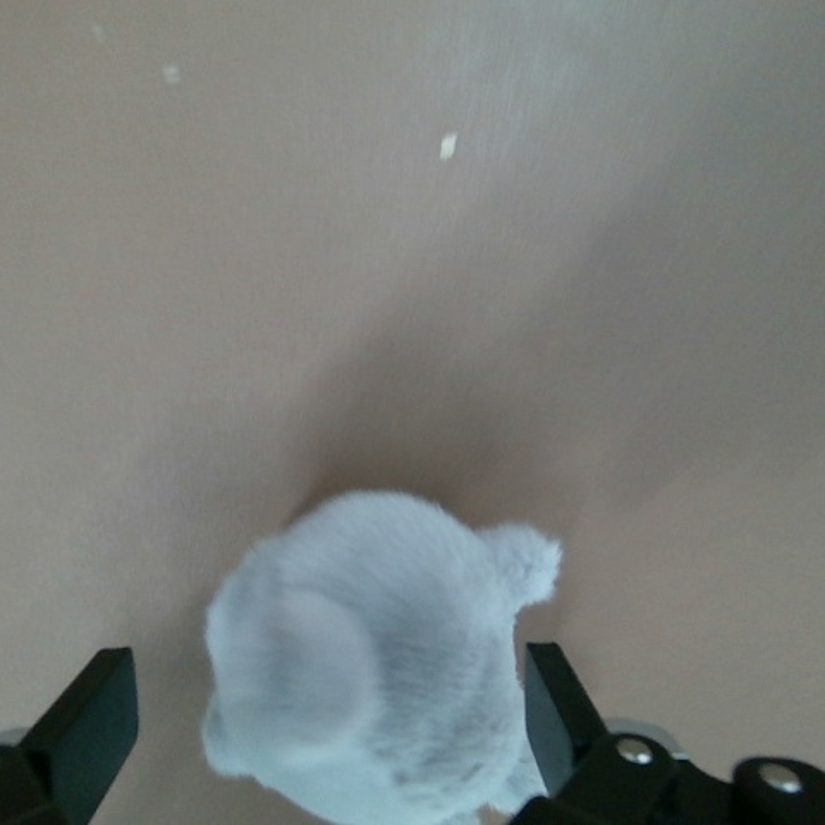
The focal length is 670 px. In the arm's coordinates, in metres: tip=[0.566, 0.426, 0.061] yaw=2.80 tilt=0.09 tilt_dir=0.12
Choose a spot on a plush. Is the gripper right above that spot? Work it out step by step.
Plush: at (368, 696)
Where the gripper would land: (331, 657)
Gap right in the image ≈ 0.010 m
Gap up in the image ≈ -0.006 m
Image right, in the arm's axes = (cos(yaw), sin(yaw)) = (cos(2.80), sin(2.80)) = (-0.942, 0.335)
Image up, in the arm's axes = (-sin(yaw), cos(yaw)) = (-0.335, -0.942)
Move = gap right · image right + gap up · image up = 0.010 · (-0.942, 0.335) + (-0.006) · (-0.335, -0.942) = (-0.007, 0.009) m
Target = tip + move = (0.566, 0.426) + (-0.007, 0.009) = (0.559, 0.435) m
Length of the move = √((-0.007)² + 0.009²) = 0.011 m
Lined up (within 0.02 m)? 0.011 < 0.02, so yes
